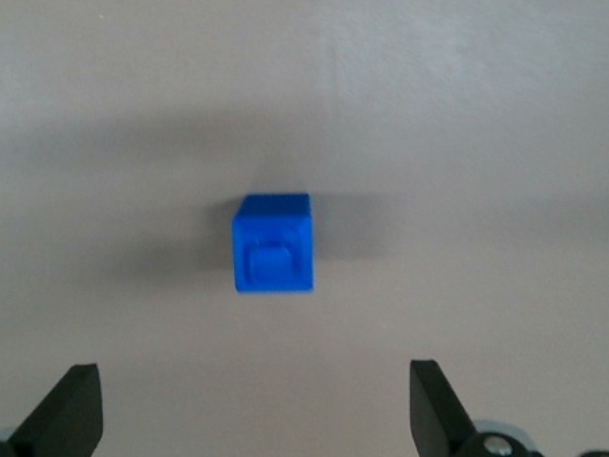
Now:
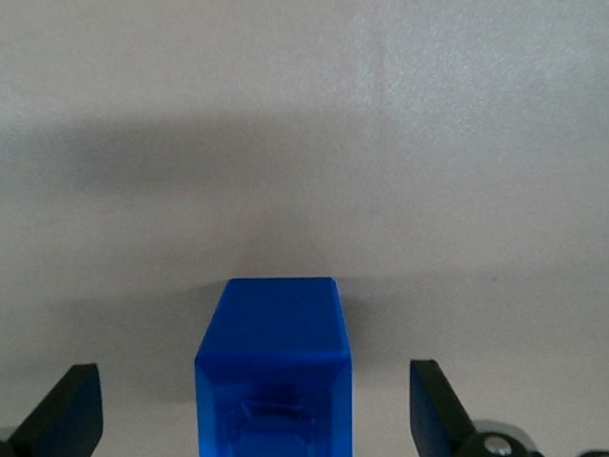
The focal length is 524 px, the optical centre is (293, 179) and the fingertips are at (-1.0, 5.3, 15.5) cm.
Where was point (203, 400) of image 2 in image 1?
[235, 242]
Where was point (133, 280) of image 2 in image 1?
[185, 196]
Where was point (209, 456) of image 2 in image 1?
[239, 266]
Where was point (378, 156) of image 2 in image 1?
[334, 120]
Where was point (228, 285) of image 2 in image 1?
[245, 198]
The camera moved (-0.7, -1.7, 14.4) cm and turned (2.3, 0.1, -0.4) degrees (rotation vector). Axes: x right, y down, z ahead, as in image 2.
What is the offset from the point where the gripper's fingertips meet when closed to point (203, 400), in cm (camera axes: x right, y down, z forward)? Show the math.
In image 1: (235, 242)
Lens distortion: small
Corrected for the turn = (235, 242) rotated by (-2.3, -0.1, 0.4) degrees = (233, 263)
Disparity in y = 263 - 400 = -137 px
Pixels from centre = 263 - 179 = 84 px
Depth = (focal length · move down - pixels from centre · move ahead) / disparity = (524 · (-1.7) - 84 · 14.4) / (-137) = (-890.8 - 1209.6) / (-137) = -2100.4 / (-137) = 15.3 cm
Right of the camera = (x - centre x) · depth / focal length = (203 - 293) · 15.3 / 524 = -2.6 cm
Down from the camera = (y - centre y) · depth / focal length = (400 - 179) · 15.3 / 524 = 6.5 cm
From the fingertips = (right, down, depth) - fingertips = (-2.6, 6.5, 15.3) - (-1.0, 5.3, 15.5) = (-1.6, 1.2, -0.2) cm
Between the fingers? maybe
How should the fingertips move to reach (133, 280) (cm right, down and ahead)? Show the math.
In image 1: (185, 196)
Lens distortion: small
Corrected for the turn = (185, 196) rotated by (-2.3, -0.1, 0.4) degrees = (184, 216)
Disparity in y = 216 - 280 = -64 px
Pixels from centre = 216 - 179 = 37 px
Depth = (focal length · move down - pixels from centre · move ahead) / disparity = (524 · (-1.7) - 37 · 14.4) / (-64) = (-890.8 - 532.8) / (-64) = -1423.6 / (-64) = 22.2 cm
Right of the camera = (x - centre x) · depth / focal length = (133 - 293) · 22.2 / 524 = -6.8 cm
Down from the camera = (y - centre y) · depth / focal length = (280 - 179) · 22.2 / 524 = 4.3 cm
From the fingertips = (right, down, depth) - fingertips = (-6.8, 4.3, 22.2) - (-1.0, 5.3, 15.5) = (-5.8, -1.0, 6.7) cm
Between the fingers? no
